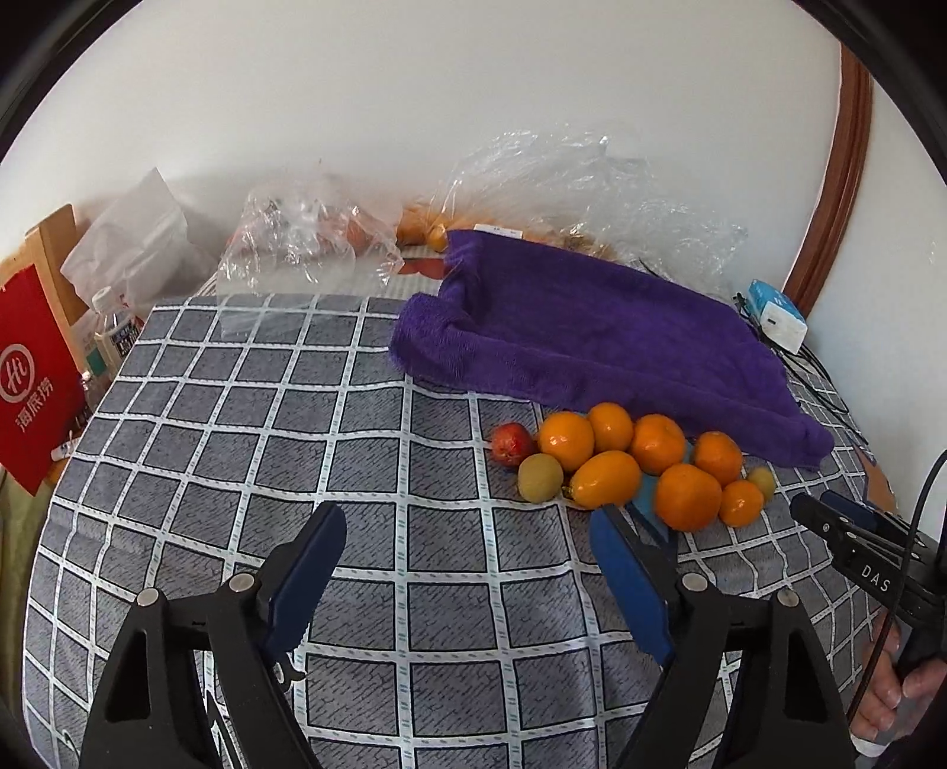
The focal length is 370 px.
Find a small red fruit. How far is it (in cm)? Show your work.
Location: (511, 439)
Endpoints: (512, 422), (514, 466)
Size in pixels = sqrt((514 - 512)^2 + (466 - 422)^2) = 44 px
Physical size ≈ 2.4 cm
Depth = focal length * physical size / size in pixels = 370 * 2.4 / 44 = 20.2 cm
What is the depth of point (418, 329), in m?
0.221
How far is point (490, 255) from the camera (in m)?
0.339
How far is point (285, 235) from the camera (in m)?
0.281
